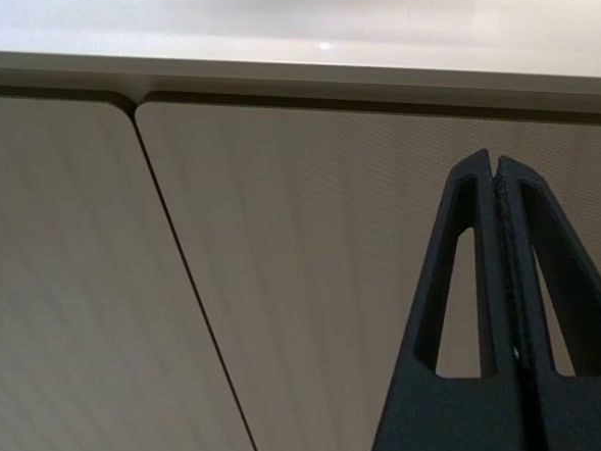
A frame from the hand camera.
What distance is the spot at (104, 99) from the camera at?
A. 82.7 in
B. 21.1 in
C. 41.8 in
B
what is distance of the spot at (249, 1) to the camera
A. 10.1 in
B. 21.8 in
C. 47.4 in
B
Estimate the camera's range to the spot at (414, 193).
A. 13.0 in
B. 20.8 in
B
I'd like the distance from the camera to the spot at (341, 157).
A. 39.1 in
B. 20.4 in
B
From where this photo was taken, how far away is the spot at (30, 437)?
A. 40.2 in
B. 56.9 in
A
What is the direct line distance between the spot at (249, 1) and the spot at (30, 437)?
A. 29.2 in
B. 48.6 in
A
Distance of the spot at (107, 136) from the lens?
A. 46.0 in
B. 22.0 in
B
